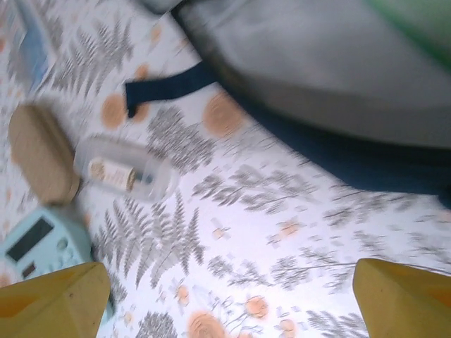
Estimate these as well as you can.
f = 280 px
Q1. Which half of the frame is the better place to drop a tool that must not touch the brown fabric case at [41, 149], left or right?
A1. right

Q2. Turning the image 90 degrees clockwise, in which half would the teal calculator at [47, 243] land, bottom or top?
A2. top

